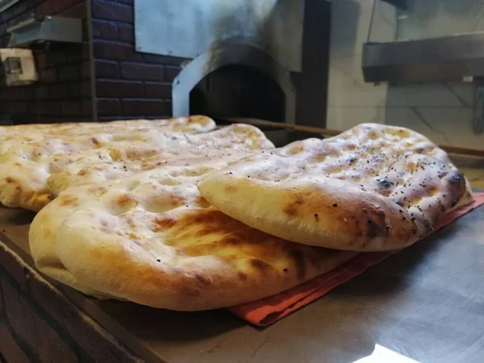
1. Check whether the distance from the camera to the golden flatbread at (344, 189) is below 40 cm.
Nope.
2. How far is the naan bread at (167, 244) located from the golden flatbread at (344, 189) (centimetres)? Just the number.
16.2
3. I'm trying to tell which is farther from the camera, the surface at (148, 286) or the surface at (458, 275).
surface at (458, 275)
